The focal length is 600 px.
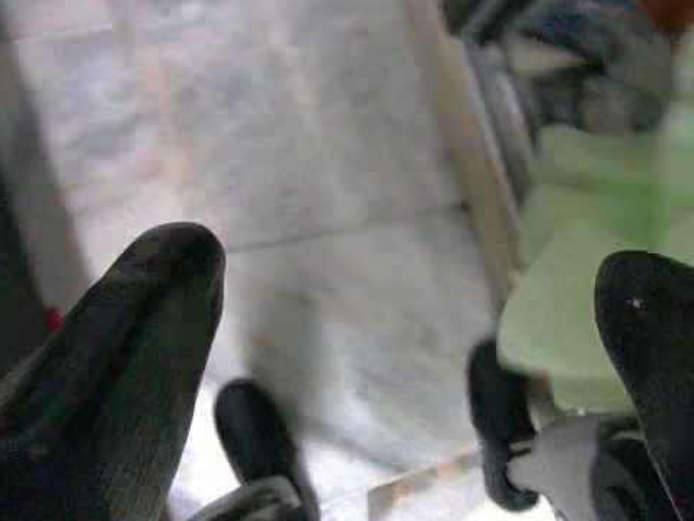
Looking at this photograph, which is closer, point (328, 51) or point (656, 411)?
point (656, 411)

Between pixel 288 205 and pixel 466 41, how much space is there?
0.257 meters

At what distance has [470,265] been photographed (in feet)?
2.241

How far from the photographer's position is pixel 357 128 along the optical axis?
66.7 cm

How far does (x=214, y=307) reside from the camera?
10.2 centimetres

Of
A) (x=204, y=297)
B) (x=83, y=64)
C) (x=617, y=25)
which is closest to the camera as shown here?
(x=204, y=297)

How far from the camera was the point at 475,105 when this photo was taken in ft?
1.948

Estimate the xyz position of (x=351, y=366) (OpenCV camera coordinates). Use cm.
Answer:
(0.6, 11.8, 66.5)

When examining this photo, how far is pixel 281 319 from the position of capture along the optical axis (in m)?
0.655

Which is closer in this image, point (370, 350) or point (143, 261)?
point (143, 261)

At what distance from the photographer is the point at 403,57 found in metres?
0.673

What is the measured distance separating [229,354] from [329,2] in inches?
16.23

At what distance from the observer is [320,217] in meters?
0.661

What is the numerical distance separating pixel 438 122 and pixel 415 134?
0.031 m

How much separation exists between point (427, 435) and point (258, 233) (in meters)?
0.297

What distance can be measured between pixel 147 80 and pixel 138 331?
0.638 m

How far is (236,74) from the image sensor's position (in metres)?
0.652

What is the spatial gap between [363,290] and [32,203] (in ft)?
1.189

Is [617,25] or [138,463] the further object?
[617,25]

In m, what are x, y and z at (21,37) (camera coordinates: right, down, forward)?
(-0.346, -0.238, 0.627)

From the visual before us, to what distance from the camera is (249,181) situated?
0.653 m

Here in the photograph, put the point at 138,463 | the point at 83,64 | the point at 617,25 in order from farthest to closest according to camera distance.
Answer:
the point at 83,64
the point at 617,25
the point at 138,463

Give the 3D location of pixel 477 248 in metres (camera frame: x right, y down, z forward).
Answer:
(0.153, -0.014, 0.683)
